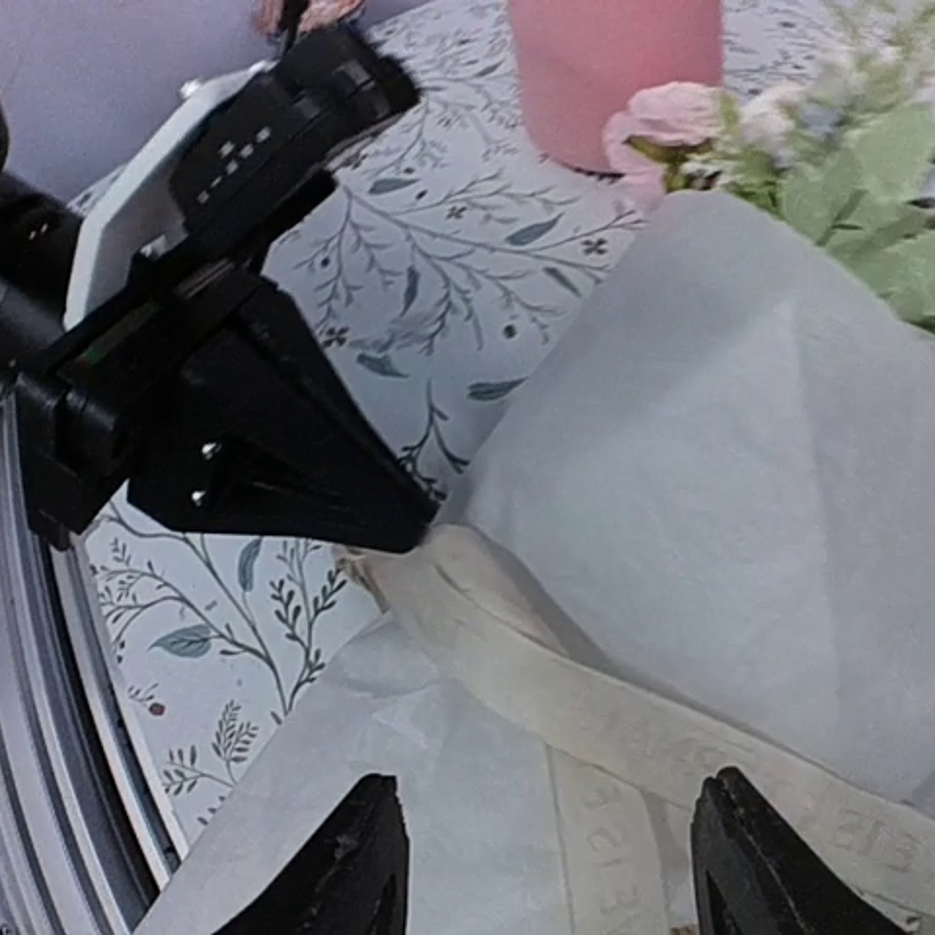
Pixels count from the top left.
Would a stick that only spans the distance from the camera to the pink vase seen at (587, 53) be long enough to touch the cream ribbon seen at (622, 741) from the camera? yes
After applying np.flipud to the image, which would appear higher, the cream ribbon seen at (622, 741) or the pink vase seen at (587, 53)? the cream ribbon
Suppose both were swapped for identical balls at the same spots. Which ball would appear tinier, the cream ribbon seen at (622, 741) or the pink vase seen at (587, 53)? the pink vase
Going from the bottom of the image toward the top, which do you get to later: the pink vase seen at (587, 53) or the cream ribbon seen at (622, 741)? the pink vase
